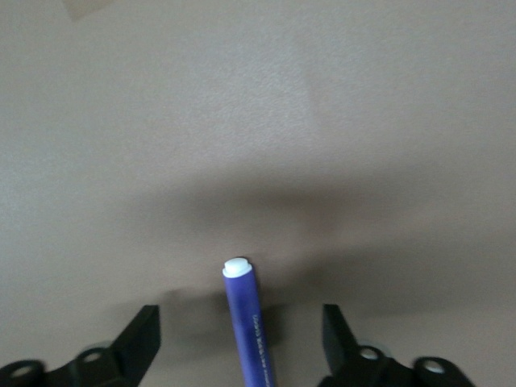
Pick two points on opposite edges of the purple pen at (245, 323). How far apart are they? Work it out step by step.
Actual size ≈ 1.5 cm
Endpoints: (232, 326), (262, 320)
Size in the image = sqrt((262 - 232)^2 + (326 - 320)^2) = 31 px
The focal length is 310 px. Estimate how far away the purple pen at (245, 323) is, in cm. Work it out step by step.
Distance = focal length * actual size / size in the image = 310 * 1.5 / 31 = 15.0 cm
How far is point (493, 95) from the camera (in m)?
0.144
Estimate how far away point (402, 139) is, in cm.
14.9
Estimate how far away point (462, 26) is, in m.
0.140
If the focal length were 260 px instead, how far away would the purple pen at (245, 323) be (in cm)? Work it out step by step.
Distance = focal length * actual size / size in the image = 260 * 1.5 / 31 = 12.6 cm
